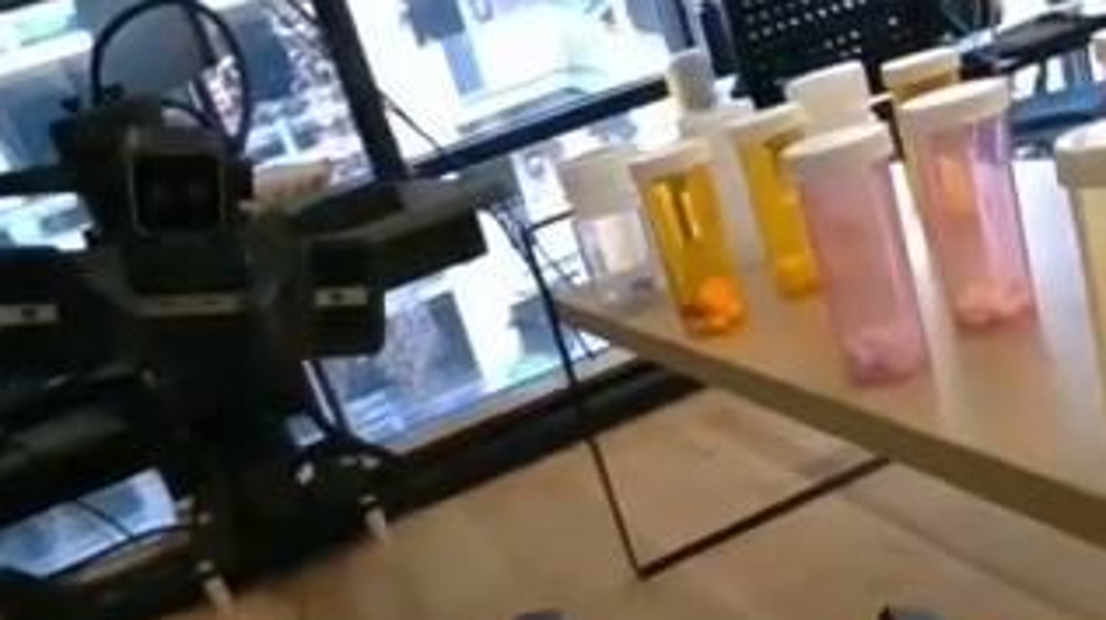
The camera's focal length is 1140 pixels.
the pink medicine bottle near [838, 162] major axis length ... 2.5 inches.
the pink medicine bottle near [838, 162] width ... 0.9 inches.
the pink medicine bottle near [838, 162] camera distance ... 10.8 inches.
